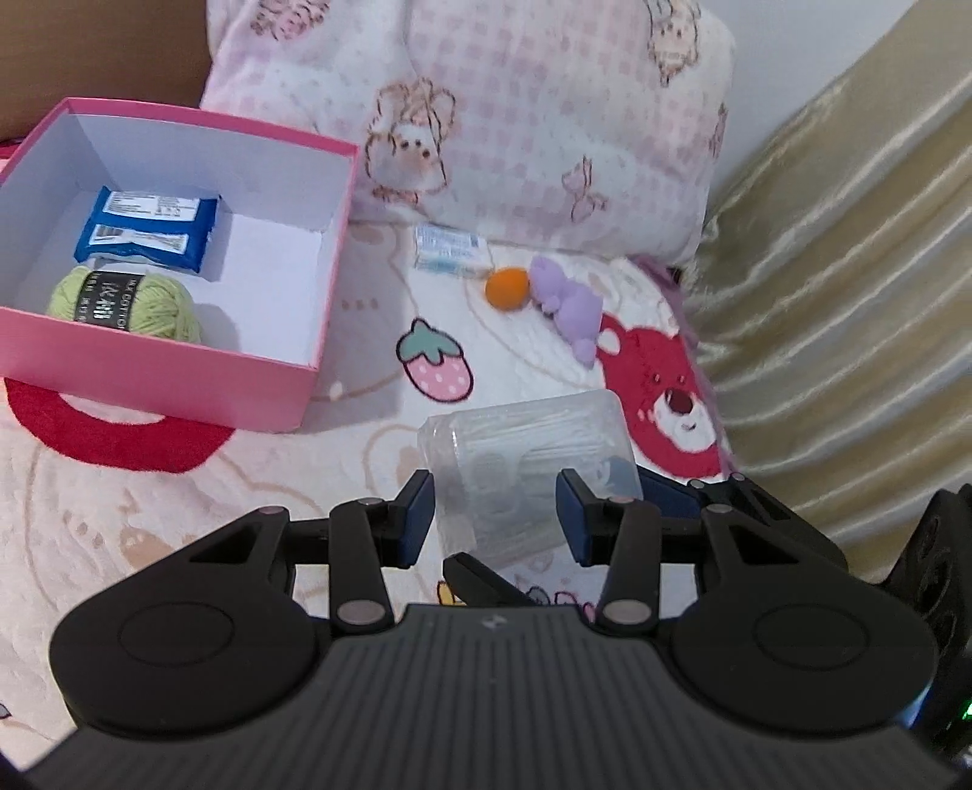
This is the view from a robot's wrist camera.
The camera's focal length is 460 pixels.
**Question:** If the image is read out row by row starting from the top, is the blue wipes pack reached after the strawberry seen at (433,360)? Format: JSON
**Answer:** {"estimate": "no"}

**Question:** If crop_x is updated from the strawberry seen at (433,360)'s center x to the blue wipes pack's center x, does the crop move toward the left or right? Format: JSON
**Answer:** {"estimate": "left"}

**Question:** Measuring sideways from the blue wipes pack, which edge of the frame, left or right, could a ruler reach only in the longest distance? Format: JSON
**Answer:** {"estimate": "right"}

**Question:** With one ping from a sonar on the camera, would it pick up the echo off the orange ball after the one off the blue wipes pack? Format: JSON
**Answer:** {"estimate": "yes"}

**Question:** Reading the picture as a north-up map, is the strawberry seen at (433,360) further south than the blue wipes pack? Format: JSON
**Answer:** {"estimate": "yes"}

